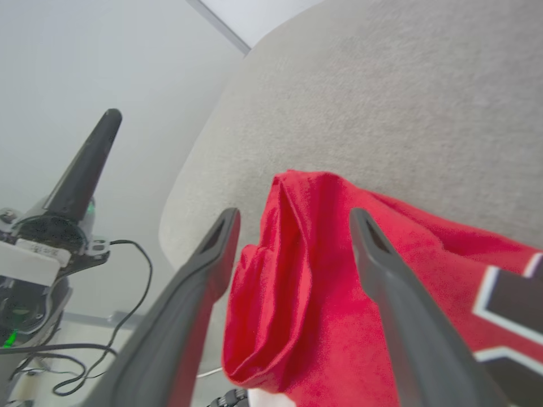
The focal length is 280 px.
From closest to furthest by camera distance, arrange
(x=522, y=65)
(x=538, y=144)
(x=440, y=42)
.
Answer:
(x=538, y=144), (x=522, y=65), (x=440, y=42)

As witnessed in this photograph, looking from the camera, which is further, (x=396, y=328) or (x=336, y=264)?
(x=336, y=264)

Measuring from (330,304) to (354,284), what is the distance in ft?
0.059

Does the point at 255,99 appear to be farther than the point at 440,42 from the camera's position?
Yes

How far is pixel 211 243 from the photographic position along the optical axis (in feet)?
0.300

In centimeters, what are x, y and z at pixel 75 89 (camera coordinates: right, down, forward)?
(-61.5, -35.9, 89.6)

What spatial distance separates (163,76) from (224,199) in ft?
2.610

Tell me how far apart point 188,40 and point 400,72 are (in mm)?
936

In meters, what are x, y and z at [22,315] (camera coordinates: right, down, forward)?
(-0.185, 0.083, 0.212)

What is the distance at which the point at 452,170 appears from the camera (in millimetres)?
160

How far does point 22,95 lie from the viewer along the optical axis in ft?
2.733

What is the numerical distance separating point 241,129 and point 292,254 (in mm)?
306

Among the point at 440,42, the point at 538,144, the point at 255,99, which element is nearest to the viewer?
the point at 538,144

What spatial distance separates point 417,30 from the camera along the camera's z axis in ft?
0.774

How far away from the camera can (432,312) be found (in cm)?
6.3

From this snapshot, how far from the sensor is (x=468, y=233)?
0.129 m

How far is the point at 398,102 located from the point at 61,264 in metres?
0.276

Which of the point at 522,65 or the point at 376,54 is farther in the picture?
the point at 376,54

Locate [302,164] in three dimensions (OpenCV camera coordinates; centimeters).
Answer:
(3.1, -3.9, 27.3)

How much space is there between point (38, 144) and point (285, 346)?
109.7cm

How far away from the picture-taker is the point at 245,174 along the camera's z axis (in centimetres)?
35.5

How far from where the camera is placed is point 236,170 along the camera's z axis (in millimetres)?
381

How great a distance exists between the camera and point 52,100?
2.910 ft
